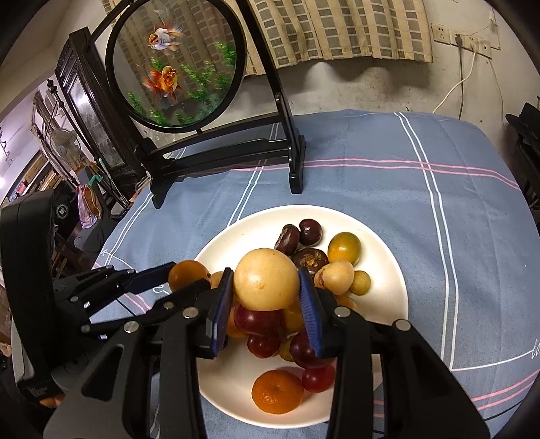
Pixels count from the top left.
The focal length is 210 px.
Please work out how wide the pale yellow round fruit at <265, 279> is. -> 3.7 centimeters
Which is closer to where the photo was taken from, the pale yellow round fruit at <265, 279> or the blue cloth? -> The pale yellow round fruit
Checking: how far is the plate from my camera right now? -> 17.1 centimeters
